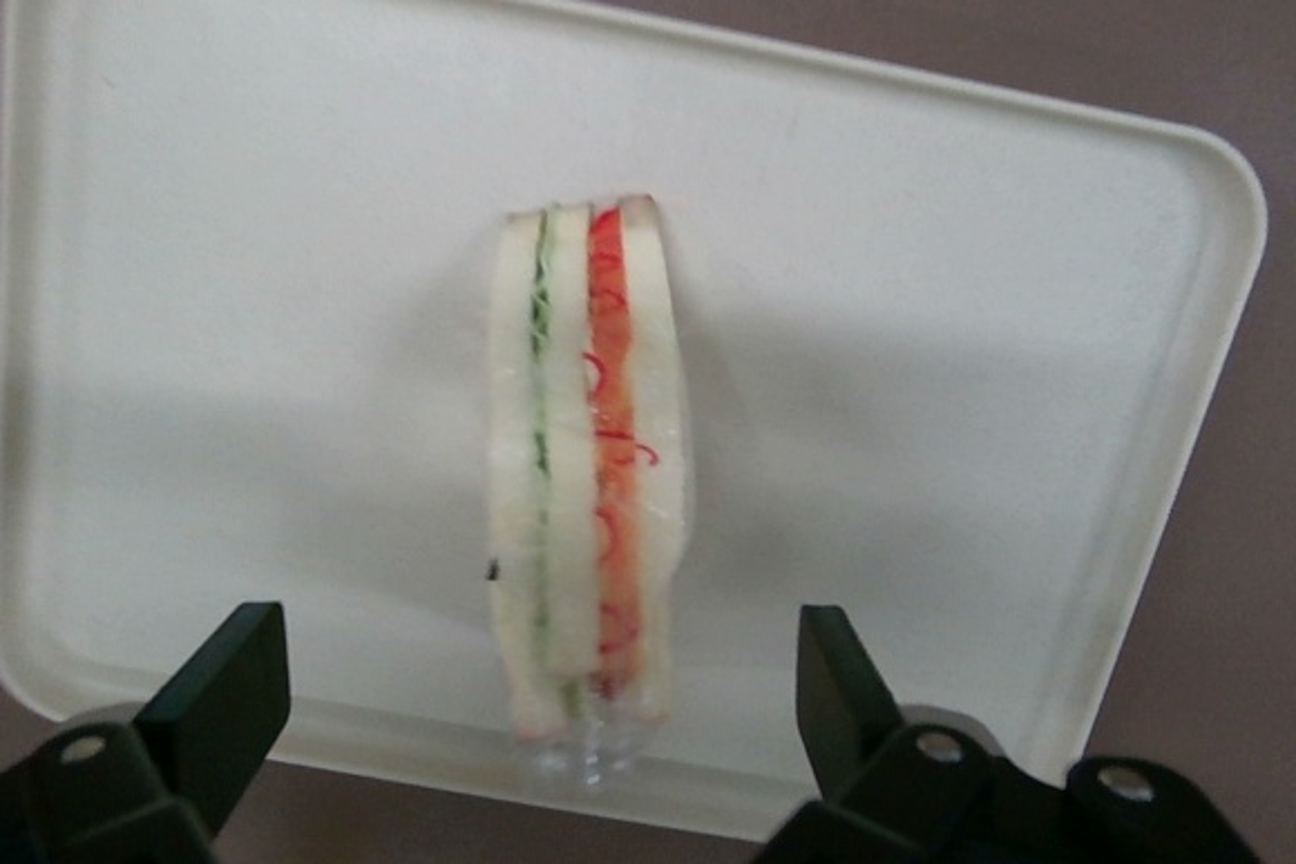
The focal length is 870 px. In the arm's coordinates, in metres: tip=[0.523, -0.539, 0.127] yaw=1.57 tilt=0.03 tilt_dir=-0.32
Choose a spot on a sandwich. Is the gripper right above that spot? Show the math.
Sandwich: pixel (591, 465)
Where the gripper would land: (567, 501)
Error right in the picture ≈ 0.006 m
Error up in the picture ≈ 0.008 m
Picture right, in the arm's axes = (cos(yaw), sin(yaw)) = (cos(1.57), sin(1.57)) = (0.001, 1.000)
Picture up, in the arm's axes = (-sin(yaw), cos(yaw)) = (-1.000, 0.001)
Move = error right × picture right + error up × picture up = 0.006 × (0.001, 1.000) + 0.008 × (-1.000, 0.001) = (-0.008, 0.006) m
Target = tip + move = (0.523, -0.539) + (-0.008, 0.006) = (0.515, -0.533) m
Length of the move = √((-0.008)² + 0.006²) = 0.010 m
Lined up (within 0.02 m)? 0.010 < 0.02, so yes
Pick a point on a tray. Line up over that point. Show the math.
Tray: pixel (231, 240)
Where the gripper would land: (567, 501)
Error right in the picture ≈ -0.109 m
Error up in the picture ≈ 0.063 m
Picture right, in the arm's axes = (cos(yaw), sin(yaw)) = (cos(1.57), sin(1.57)) = (0.001, 1.000)
Picture up, in the arm's axes = (-sin(yaw), cos(yaw)) = (-1.000, 0.001)
Move = error right × picture right + error up × picture up = -0.109 × (0.001, 1.000) + 0.063 × (-1.000, 0.001) = (-0.063, -0.109) m
Target = tip + move = (0.523, -0.539) + (-0.063, -0.109) = (0.460, -0.648) m
Length of the move = √((-0.063)² + (-0.109)²) = 0.126 m
Lined up already (within 0.02 m)? 0.126 ≥ 0.02, so no
